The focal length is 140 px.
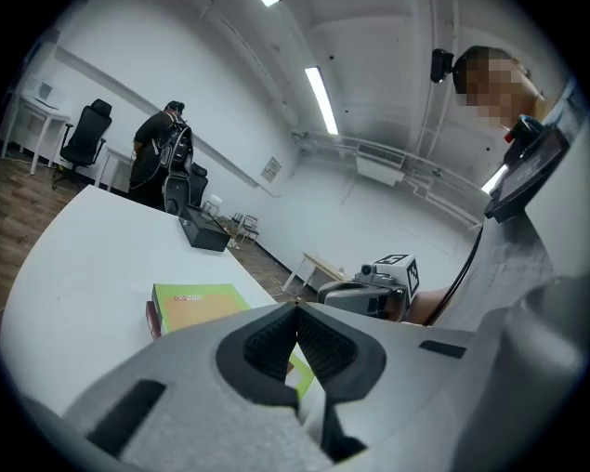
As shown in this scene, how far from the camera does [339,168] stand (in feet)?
10.648

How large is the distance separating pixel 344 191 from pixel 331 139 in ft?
4.080

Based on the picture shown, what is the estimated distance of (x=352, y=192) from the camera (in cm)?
299.6

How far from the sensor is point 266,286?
6.767 ft

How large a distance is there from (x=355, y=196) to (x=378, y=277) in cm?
314.5

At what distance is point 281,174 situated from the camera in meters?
3.610

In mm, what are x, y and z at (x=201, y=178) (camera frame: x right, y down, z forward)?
(-1658, -1008, 2108)

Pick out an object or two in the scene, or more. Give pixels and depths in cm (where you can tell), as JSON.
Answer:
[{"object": "dark red book", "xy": [152, 319]}, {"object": "green book", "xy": [198, 307], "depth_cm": 18.2}]

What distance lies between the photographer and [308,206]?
11.051ft

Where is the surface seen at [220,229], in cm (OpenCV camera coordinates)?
(-30.5, -2.8, 53.7)

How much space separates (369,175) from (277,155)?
220.8 cm

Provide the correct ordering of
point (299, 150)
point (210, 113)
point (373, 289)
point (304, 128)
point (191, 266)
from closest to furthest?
point (373, 289) → point (191, 266) → point (210, 113) → point (304, 128) → point (299, 150)

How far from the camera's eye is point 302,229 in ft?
10.858

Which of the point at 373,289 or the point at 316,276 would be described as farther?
the point at 316,276

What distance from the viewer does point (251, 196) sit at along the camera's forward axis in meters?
3.370

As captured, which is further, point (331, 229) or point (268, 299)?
point (331, 229)

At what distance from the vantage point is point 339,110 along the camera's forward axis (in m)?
2.039

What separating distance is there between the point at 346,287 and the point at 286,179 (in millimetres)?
4012
